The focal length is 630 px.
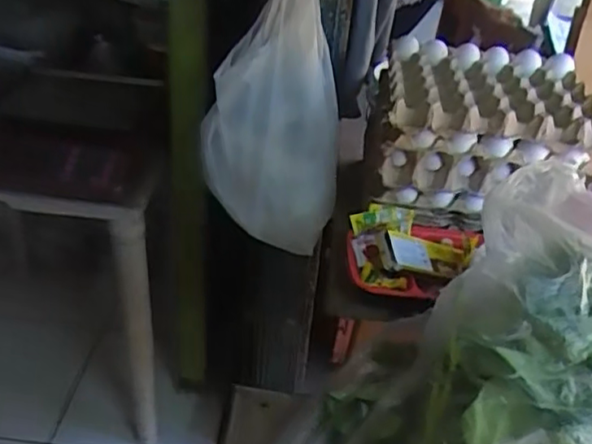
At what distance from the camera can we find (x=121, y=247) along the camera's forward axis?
44.05 inches

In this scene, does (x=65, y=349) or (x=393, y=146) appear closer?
(x=393, y=146)

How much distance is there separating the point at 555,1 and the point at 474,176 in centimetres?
152.3

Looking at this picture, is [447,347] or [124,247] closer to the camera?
[447,347]

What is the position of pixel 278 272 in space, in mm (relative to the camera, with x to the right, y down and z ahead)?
(-38, 109, 1389)

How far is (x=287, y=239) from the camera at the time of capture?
3.223 feet

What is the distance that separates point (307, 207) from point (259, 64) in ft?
0.746

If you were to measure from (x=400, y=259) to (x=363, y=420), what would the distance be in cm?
24.1

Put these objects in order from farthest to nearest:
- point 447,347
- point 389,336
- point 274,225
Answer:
point 274,225 → point 389,336 → point 447,347

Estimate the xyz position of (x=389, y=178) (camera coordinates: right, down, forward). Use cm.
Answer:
(13.1, -6.1, 89.8)

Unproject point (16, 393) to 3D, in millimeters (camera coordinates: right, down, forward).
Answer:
(-715, 438, 1613)

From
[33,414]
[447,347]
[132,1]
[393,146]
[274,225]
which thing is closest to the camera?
[447,347]

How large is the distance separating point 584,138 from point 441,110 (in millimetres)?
182

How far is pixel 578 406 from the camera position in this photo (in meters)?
0.518

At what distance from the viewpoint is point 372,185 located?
1.081m

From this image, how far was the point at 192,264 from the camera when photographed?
1.585m

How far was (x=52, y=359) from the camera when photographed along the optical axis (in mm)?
1648

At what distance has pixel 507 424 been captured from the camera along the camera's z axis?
0.527m

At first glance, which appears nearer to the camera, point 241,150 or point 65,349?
point 241,150

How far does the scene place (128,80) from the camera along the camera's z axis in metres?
1.326

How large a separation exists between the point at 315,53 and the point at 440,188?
0.265 m

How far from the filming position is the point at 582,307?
528 mm

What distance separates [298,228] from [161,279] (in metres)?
0.826
